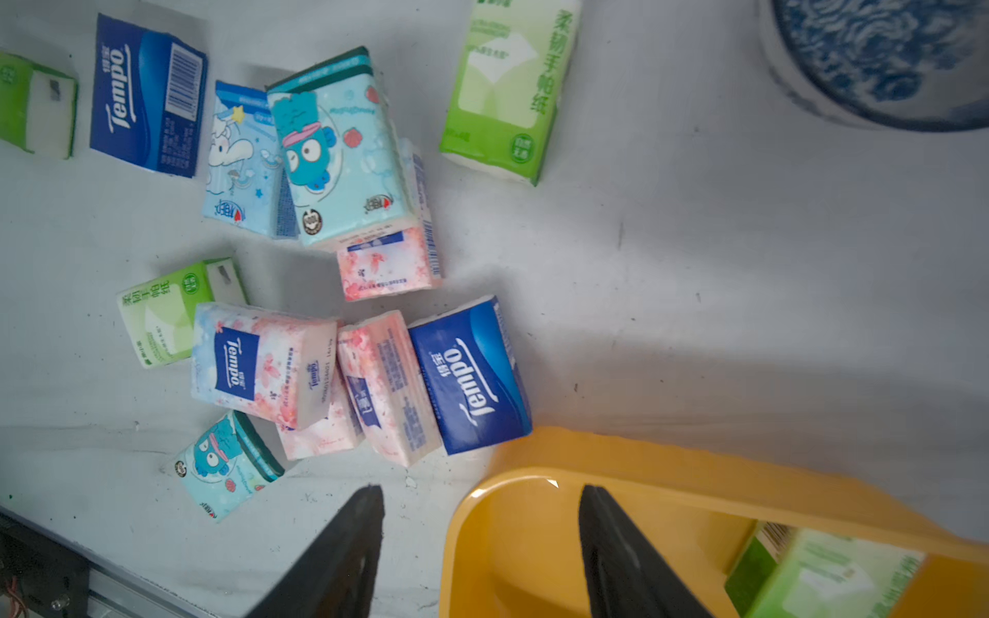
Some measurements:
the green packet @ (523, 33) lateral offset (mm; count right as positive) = 18
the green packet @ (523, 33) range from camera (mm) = 159
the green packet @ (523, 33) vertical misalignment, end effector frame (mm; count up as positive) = 123
